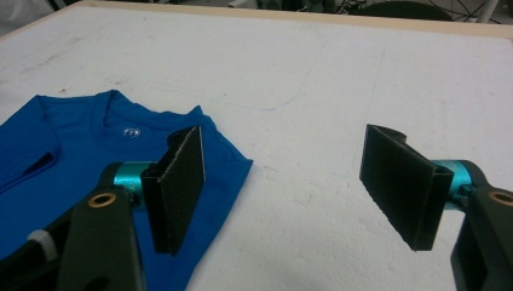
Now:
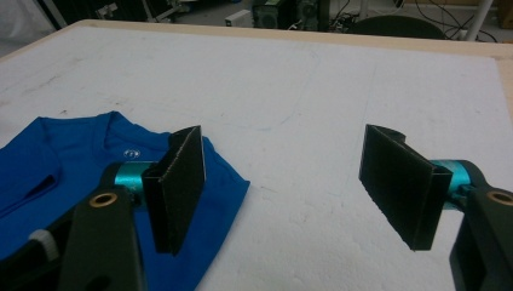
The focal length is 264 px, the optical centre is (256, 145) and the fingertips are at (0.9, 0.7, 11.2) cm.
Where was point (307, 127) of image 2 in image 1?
[313, 108]
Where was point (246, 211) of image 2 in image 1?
[248, 190]
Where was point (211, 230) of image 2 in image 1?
[212, 209]
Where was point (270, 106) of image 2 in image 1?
[274, 86]
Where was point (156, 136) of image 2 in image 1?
[157, 115]
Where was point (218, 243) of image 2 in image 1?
[219, 222]
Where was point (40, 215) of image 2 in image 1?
[38, 192]
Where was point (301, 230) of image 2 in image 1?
[305, 210]
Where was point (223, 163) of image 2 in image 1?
[225, 143]
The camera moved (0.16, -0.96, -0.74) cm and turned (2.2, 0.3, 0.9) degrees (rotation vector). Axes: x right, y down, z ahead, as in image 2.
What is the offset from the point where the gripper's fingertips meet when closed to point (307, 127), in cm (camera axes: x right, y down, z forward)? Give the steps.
Same point in image 1: (313, 108)
Lens distortion: small
With the camera's turn undone = (313, 108) rotated by (-2.2, -0.3, -0.9) degrees = (311, 117)
Shift in y = 117 - 127 = -10 px
Pixels from centre = 117 - 145 = -28 px
Depth = (focal length * move down - pixels from centre * move ahead) / shift = (264 * (-0.96) - (-28) * (-0.74)) / (-10) = (-253.44 - 20.72) / (-10) = -274.16 / (-10) = 27.4 cm
Right of the camera = (x - centre x) * depth / focal length = (307 - 256) * 27.4 / 264 = 5.3 cm
Down from the camera = (y - centre y) * depth / focal length = (127 - 145) * 27.4 / 264 = -1.9 cm
From the fingertips = (right, down, depth) - fingertips = (5.3, -1.9, 27.4) - (0.9, 0.7, 11.2) = (4.4, -2.6, 16.2) cm
Between the fingers? no
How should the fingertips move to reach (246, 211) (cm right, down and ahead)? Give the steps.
Same point in image 1: (248, 190)
Lens distortion: small
With the camera's turn undone = (248, 190) rotated by (-2.2, -0.3, -0.9) degrees = (247, 201)
Shift in y = 201 - 211 = -10 px
Pixels from centre = 201 - 145 = 56 px
Depth = (focal length * move down - pixels from centre * move ahead) / shift = (264 * (-0.96) - 56 * (-0.74)) / (-10) = (-253.44 - (-41.44)) / (-10) = -212 / (-10) = 21.2 cm
Right of the camera = (x - centre x) * depth / focal length = (246 - 256) * 21.2 / 264 = -0.8 cm
Down from the camera = (y - centre y) * depth / focal length = (211 - 145) * 21.2 / 264 = 5.3 cm
From the fingertips = (right, down, depth) - fingertips = (-0.8, 5.3, 21.2) - (0.9, 0.7, 11.2) = (-1.7, 4.6, 10.0) cm
Between the fingers? no
